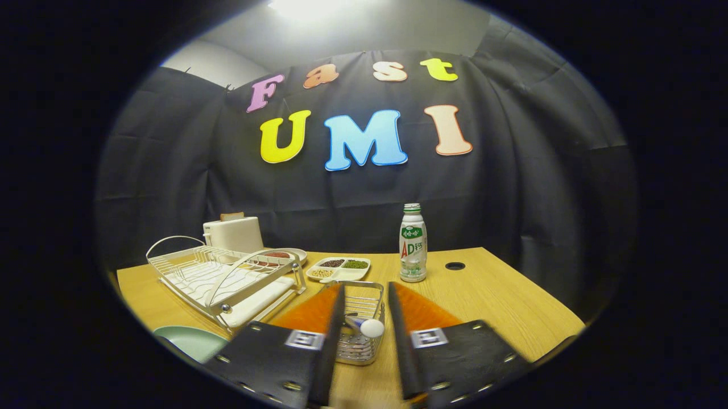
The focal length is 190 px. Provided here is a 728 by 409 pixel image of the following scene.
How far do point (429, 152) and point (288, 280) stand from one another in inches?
27.76

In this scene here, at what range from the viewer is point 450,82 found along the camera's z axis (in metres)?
0.659

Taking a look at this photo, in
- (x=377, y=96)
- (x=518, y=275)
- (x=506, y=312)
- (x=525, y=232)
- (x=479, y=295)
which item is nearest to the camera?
(x=506, y=312)

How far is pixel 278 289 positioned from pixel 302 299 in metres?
0.054

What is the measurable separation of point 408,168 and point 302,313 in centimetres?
70.6

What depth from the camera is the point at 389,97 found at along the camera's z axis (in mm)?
712

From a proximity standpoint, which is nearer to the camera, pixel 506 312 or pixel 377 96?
pixel 506 312

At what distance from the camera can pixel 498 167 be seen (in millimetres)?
633

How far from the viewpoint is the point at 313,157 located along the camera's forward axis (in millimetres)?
767

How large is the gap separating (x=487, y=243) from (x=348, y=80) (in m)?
1.118

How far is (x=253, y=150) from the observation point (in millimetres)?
796

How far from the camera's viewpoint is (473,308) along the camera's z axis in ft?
0.781

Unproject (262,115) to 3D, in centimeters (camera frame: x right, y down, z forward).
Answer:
(-61.1, -63.6, 79.3)

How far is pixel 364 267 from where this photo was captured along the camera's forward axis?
482 mm

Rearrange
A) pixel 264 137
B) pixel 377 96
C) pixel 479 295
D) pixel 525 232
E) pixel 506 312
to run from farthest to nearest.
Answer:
pixel 264 137 > pixel 377 96 > pixel 525 232 > pixel 479 295 > pixel 506 312

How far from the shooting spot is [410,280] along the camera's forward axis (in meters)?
0.381

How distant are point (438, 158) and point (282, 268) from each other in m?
0.693

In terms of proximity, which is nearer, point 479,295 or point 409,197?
point 479,295

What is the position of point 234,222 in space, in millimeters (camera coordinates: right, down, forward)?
(-452, 40, 503)

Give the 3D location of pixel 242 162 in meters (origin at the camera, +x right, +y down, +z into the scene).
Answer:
(-0.687, -0.305, 0.800)

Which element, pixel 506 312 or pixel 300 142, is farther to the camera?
pixel 300 142

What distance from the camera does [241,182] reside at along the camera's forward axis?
0.804 meters

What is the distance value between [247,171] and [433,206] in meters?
0.919
